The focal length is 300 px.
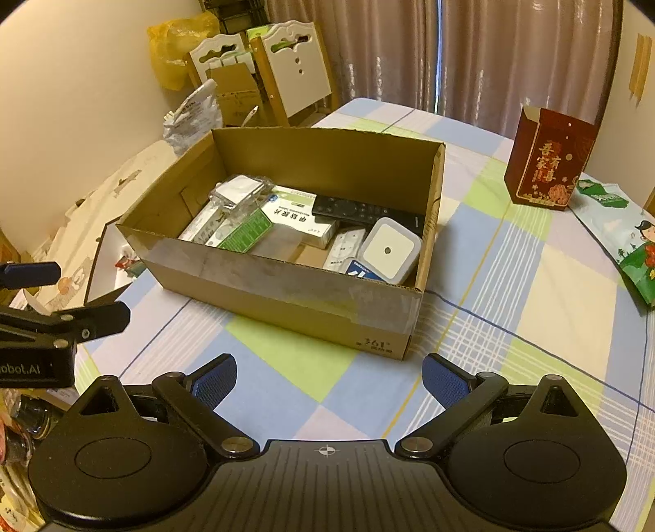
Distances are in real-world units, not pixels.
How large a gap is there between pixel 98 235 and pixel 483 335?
1314mm

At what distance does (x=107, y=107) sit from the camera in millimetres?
1039

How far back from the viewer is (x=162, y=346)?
33.8 cm

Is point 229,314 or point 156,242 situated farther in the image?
point 229,314

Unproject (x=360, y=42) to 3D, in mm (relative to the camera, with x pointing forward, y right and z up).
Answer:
(1226, 177, 1256)

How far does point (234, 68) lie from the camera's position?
932 millimetres

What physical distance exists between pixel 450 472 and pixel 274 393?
10.58 inches

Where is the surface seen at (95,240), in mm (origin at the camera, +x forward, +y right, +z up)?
(959, -920, 169)

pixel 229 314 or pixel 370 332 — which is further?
pixel 229 314

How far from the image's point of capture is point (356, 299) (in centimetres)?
23.0

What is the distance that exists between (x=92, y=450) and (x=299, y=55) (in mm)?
1334

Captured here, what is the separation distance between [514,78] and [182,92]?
1.666 m

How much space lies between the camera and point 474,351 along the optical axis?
293 millimetres

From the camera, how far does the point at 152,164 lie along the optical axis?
1.226 m

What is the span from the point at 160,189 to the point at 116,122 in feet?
4.496

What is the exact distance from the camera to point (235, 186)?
41.6cm

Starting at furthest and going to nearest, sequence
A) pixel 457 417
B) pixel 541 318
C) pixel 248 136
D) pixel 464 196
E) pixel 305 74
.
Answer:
pixel 305 74
pixel 464 196
pixel 248 136
pixel 541 318
pixel 457 417

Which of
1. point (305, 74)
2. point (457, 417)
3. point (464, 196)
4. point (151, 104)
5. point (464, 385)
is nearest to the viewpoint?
point (457, 417)

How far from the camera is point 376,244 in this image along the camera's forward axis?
1.128 feet

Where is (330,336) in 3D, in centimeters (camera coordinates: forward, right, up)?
(30.2, 0.4, -5.3)

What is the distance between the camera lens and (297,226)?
396 millimetres

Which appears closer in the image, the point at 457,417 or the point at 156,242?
the point at 457,417
